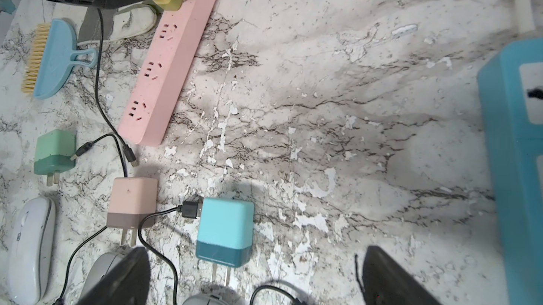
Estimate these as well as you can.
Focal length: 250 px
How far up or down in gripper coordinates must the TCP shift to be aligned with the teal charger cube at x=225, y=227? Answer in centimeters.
7.0 centimeters down
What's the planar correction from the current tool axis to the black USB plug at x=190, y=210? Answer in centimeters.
5.6 centimeters left / 8.3 centimeters down
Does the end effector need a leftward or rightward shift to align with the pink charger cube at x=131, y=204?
left
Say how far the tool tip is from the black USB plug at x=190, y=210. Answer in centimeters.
14.8 centimeters
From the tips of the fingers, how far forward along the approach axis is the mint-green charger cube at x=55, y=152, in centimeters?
19.0 centimeters
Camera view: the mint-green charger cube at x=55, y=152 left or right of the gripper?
left
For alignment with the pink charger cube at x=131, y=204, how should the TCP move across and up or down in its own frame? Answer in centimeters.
11.3 centimeters left / 8.4 centimeters down
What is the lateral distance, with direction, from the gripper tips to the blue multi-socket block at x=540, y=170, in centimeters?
15.7 centimeters right
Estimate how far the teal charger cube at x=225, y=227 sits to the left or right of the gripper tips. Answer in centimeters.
2.0 centimeters left
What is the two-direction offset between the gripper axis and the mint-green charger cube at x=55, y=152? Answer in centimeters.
23.6 centimeters left / 7.9 centimeters down
